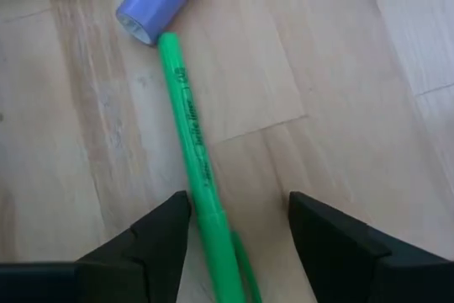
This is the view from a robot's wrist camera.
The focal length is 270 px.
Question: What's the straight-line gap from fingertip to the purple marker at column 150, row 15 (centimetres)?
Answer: Approximately 7.4 centimetres.

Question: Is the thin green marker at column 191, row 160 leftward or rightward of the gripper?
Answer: I'm going with left.

